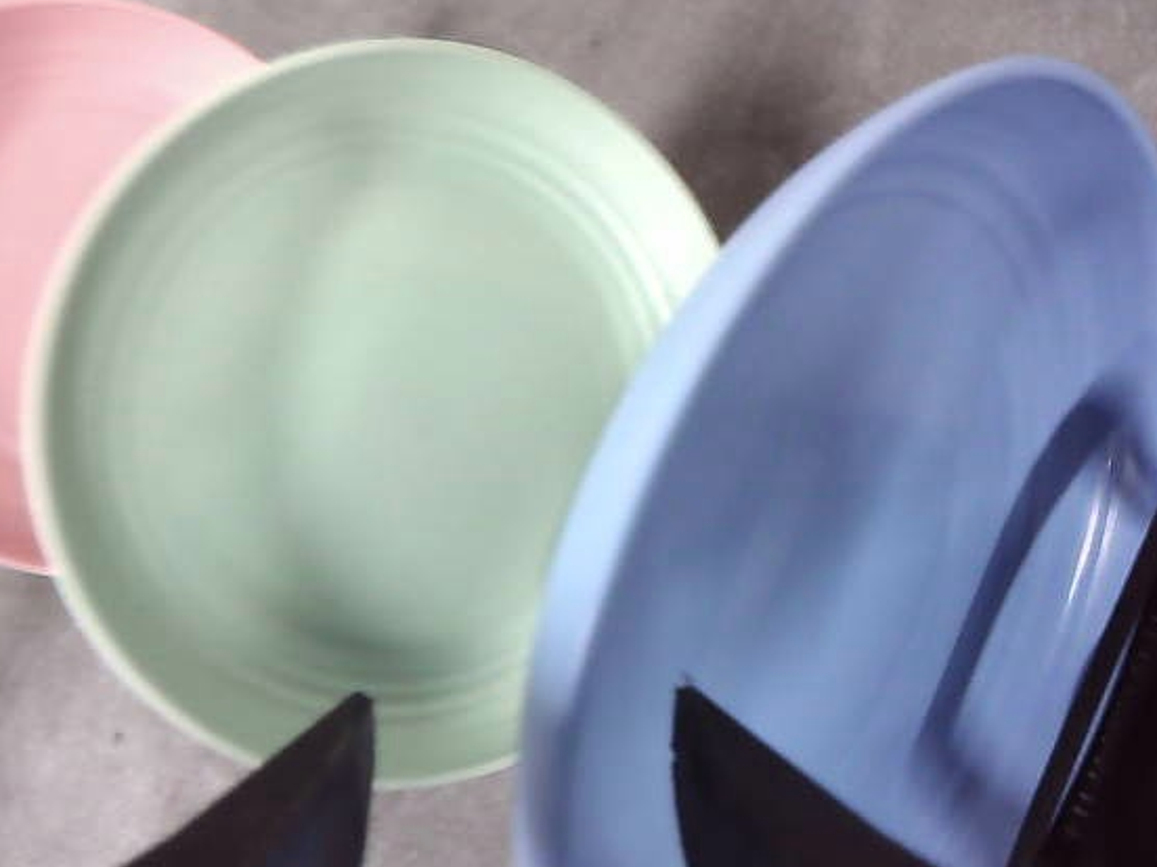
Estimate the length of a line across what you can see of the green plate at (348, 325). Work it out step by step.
True size ≈ 18.9 cm
Edges: (198, 732), (473, 48)
Size in pixels = sqrt((473 - 198)^2 + (732 - 48)^2) = 737 px
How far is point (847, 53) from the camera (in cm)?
32.0
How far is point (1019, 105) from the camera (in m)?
0.140
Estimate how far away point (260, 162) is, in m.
0.241
